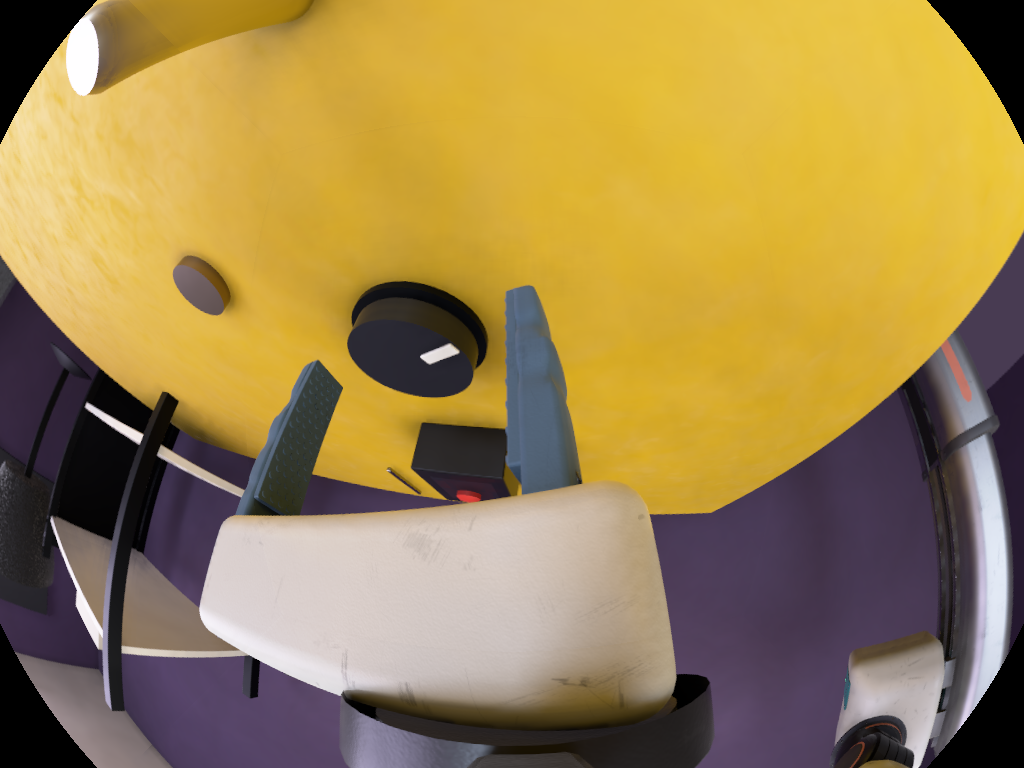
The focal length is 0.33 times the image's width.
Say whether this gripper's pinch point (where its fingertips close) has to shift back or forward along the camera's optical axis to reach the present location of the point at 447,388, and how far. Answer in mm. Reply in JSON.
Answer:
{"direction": "forward", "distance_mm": 83}

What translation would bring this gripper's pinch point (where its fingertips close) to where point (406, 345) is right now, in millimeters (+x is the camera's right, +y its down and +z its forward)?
(-59, 7, 48)

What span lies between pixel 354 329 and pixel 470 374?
7.2cm

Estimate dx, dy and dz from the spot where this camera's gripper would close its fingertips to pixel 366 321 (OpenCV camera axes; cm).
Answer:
(-7.8, -0.5, 3.4)

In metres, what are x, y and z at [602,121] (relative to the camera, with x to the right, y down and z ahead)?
(0.032, -0.092, 0.092)

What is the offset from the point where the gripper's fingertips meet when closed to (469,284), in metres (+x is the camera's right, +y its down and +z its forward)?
(-0.022, -0.023, 0.037)

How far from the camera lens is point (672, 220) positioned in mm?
121

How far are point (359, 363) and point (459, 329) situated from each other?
2.95 inches

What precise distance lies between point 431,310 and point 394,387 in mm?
77

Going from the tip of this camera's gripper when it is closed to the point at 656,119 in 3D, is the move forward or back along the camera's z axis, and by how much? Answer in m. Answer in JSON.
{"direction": "back", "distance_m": 0.047}

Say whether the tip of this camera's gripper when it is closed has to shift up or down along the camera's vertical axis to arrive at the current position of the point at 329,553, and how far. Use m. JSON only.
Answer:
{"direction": "down", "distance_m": 0.064}

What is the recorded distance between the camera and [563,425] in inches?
3.06

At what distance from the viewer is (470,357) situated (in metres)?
0.189

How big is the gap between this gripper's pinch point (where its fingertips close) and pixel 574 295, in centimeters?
5.0

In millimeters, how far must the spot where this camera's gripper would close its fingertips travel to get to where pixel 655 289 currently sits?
77

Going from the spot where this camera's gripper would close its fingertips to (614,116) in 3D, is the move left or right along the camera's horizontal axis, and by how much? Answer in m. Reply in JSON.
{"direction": "right", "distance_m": 0.035}

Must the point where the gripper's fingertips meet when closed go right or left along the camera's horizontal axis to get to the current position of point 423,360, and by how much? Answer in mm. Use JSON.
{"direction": "left", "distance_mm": 52}

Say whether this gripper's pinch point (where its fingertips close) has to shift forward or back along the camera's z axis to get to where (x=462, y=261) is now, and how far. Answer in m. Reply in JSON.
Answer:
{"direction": "forward", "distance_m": 0.024}

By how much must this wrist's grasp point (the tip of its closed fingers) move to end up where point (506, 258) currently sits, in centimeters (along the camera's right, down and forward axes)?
(-0.3, -3.1, 2.0)

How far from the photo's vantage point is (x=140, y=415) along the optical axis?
79.0cm
